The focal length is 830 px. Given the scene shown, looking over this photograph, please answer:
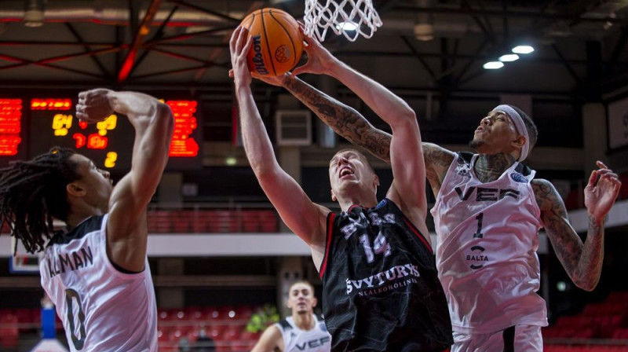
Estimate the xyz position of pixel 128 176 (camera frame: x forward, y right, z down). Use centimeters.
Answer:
(298, -67, 0)

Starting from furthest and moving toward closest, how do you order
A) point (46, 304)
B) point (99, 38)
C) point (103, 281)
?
point (99, 38)
point (46, 304)
point (103, 281)

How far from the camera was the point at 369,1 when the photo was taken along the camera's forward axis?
15.6ft

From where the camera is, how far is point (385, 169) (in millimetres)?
19219

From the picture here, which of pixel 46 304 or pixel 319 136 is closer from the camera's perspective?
pixel 46 304

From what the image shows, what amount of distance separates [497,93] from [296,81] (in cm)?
1615

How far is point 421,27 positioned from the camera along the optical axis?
15.5 meters

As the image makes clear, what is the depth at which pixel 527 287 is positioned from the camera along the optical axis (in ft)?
12.7

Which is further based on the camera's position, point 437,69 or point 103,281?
point 437,69

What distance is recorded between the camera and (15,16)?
46.6 ft

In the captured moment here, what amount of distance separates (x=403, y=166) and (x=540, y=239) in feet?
52.4

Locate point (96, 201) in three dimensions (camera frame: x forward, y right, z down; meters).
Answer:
(3.19, -0.83, 0.10)

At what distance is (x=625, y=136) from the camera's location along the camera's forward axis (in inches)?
725

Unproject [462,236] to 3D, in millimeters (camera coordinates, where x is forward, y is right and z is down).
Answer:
(3961, 708, 286)

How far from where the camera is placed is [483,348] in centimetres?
382

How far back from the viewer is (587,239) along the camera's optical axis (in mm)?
4082

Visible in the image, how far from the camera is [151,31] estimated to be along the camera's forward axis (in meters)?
17.6

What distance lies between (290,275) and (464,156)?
47.2ft

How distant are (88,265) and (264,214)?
15.1 meters

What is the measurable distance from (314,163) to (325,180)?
474mm

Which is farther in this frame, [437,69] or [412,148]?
[437,69]

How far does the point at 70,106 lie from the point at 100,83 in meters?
4.87

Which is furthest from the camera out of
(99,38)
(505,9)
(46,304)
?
(99,38)
